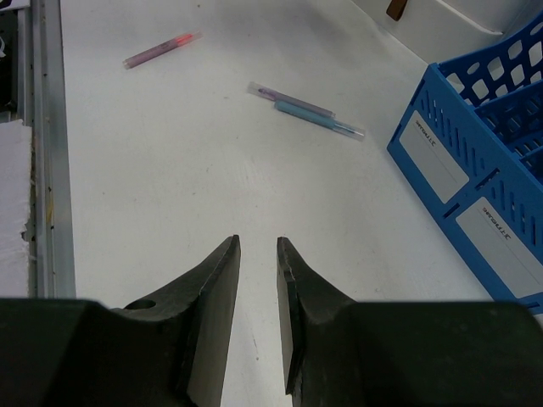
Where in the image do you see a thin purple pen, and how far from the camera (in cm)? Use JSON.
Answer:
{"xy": [288, 99], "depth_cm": 42.4}

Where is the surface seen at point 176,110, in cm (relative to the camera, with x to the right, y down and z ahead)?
(-12.3, -12.5, 42.5)

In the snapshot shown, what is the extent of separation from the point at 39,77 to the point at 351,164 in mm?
447

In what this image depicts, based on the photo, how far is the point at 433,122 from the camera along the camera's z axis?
0.307 meters

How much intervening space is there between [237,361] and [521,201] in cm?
26.8

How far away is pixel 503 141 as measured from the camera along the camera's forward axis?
379mm

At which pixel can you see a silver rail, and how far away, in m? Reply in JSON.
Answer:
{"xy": [42, 153], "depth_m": 0.407}

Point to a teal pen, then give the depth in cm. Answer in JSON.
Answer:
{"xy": [318, 119], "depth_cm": 41.0}

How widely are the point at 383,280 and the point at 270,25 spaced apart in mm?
401

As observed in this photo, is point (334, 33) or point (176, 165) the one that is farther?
point (334, 33)

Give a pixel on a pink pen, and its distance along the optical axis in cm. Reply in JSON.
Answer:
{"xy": [159, 49], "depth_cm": 46.7}

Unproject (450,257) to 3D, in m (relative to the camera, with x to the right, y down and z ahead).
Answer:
(0.186, 0.051, 0.342)

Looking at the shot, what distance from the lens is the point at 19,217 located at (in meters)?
0.356

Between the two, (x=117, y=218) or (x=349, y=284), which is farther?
(x=117, y=218)

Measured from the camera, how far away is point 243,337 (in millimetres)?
307

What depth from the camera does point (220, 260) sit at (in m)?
0.112

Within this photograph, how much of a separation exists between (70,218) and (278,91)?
29.2 centimetres

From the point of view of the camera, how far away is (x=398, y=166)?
1.278 feet

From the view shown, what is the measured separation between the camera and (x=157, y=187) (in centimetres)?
37.6

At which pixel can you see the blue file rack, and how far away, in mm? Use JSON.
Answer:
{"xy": [475, 161], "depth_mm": 280}

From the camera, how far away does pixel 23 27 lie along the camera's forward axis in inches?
19.89
